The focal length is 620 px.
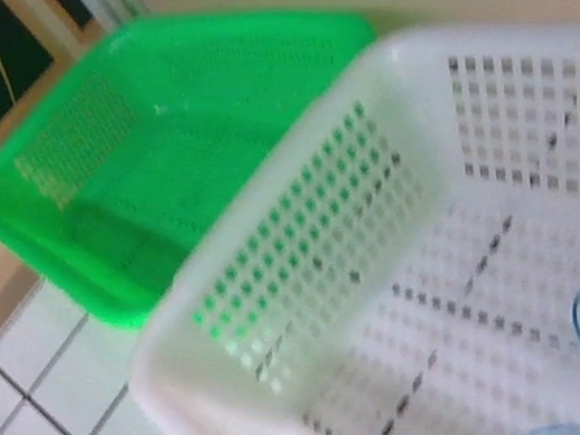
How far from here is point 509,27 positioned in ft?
1.101

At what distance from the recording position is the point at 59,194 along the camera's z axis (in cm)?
63.0

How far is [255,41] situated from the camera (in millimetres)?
506

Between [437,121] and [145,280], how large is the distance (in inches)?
10.49

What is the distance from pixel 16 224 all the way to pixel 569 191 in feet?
1.465

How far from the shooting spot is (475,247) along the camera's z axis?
38.1cm

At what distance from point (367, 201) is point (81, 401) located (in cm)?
27.1

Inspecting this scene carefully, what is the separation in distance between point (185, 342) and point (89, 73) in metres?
0.405

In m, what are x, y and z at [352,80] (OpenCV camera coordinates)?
(0.035, -0.079, 0.370)

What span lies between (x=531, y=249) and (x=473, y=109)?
86 millimetres

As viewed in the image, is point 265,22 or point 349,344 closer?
point 349,344

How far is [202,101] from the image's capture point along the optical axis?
2.037ft

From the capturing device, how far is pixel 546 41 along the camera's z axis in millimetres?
319

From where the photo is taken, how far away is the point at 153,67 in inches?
25.00

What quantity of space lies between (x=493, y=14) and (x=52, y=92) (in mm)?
419

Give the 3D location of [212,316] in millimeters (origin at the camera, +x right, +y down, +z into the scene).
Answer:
(-43, 54, 330)

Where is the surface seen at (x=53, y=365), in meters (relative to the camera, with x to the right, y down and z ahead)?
(-0.204, 0.128, 0.502)

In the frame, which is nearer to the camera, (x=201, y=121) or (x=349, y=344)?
(x=349, y=344)

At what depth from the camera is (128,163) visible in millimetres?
643

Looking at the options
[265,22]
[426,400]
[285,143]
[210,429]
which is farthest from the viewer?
[265,22]

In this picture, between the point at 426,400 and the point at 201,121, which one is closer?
the point at 426,400

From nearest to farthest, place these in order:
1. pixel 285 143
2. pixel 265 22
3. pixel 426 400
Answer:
pixel 426 400 → pixel 285 143 → pixel 265 22

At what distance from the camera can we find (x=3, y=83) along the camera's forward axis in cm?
61.6
